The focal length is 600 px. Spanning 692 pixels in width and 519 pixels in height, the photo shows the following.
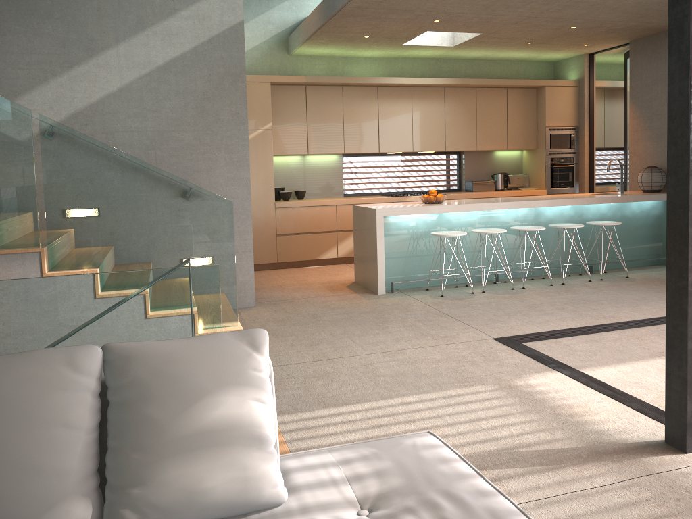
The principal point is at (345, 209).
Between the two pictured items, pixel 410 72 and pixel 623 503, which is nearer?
pixel 623 503

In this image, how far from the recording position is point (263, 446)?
5.47 ft

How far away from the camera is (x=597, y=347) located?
435 cm

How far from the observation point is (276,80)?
309 inches

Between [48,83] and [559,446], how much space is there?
192 inches

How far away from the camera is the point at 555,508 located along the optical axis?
90.9 inches

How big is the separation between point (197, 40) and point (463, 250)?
357cm

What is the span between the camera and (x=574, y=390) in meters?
3.49

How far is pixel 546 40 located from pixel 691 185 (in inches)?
233

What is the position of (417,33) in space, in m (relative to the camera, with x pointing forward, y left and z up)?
(7.33, -0.88, 2.16)

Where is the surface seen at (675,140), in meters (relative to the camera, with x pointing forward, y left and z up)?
(2.67, -1.48, 0.31)

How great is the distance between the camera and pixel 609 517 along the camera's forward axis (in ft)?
7.36

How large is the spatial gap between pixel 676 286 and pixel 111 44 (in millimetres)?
4820

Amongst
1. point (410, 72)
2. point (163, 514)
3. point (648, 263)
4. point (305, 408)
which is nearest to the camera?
point (163, 514)

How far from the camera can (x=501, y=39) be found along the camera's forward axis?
783 centimetres

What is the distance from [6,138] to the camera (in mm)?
3966

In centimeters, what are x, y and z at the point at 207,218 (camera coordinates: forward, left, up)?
(438, 101, -7)

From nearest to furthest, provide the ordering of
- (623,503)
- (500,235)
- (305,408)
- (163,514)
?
(163,514) → (623,503) → (305,408) → (500,235)

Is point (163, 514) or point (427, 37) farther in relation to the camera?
point (427, 37)

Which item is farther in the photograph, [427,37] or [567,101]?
[567,101]

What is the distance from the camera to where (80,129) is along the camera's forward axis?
5309 mm

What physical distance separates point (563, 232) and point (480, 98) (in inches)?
109

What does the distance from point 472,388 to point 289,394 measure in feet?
3.59
